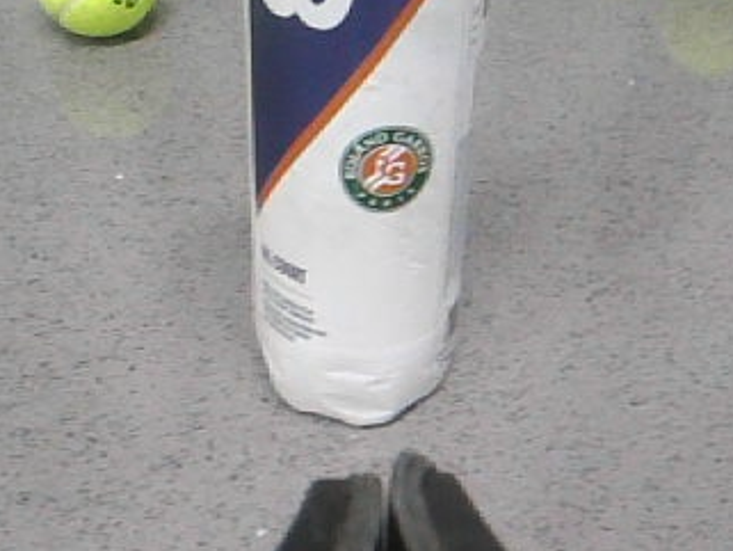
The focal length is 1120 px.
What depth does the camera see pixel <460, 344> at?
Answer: Roughly 43.5 centimetres
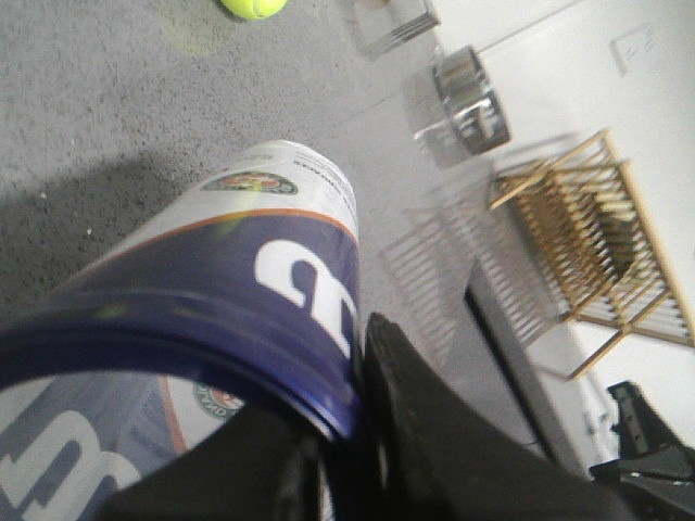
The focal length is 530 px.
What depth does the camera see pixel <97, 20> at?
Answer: Roughly 31.9 centimetres
